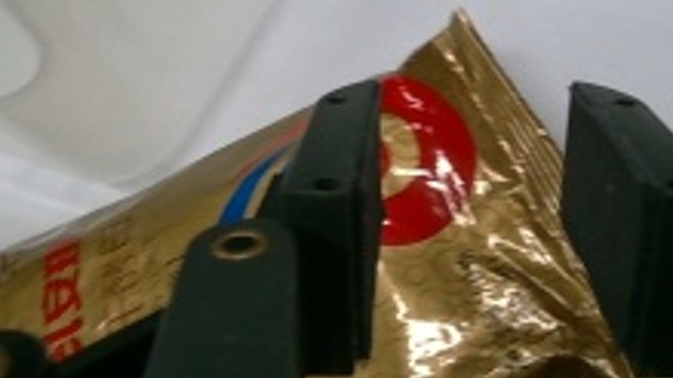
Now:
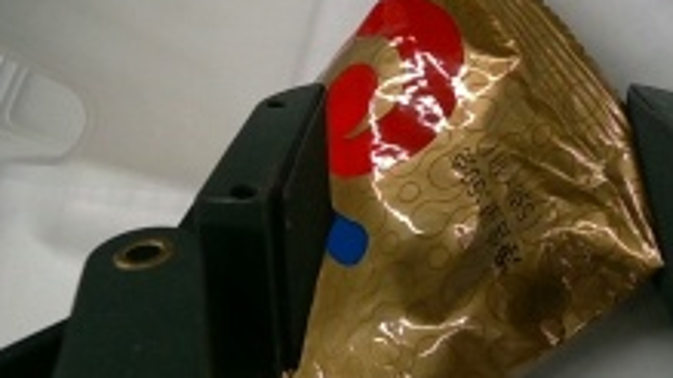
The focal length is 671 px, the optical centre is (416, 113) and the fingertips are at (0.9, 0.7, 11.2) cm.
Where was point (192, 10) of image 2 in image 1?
out of view
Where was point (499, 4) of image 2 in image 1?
[509, 128]
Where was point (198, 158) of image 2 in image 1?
[114, 147]
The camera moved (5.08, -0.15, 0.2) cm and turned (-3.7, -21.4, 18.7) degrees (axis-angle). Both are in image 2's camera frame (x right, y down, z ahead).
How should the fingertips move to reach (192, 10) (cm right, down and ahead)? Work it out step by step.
In image 1: out of view, so can't triangulate
Estimated depth ≈ 18.0 cm
Right of the camera = (x - centre x) * depth / focal length = (192 - 416) * 18.0 / 671 = -6.0 cm
Down from the camera = (y - centre y) * depth / focal length = (10 - 113) * 18.0 / 671 = -2.8 cm
From the fingertips = (right, down, depth) - fingertips = (-6.0, -2.8, 18.0) - (0.9, 0.7, 11.2) = (-6.9, -3.5, 6.8) cm
Between the fingers? no
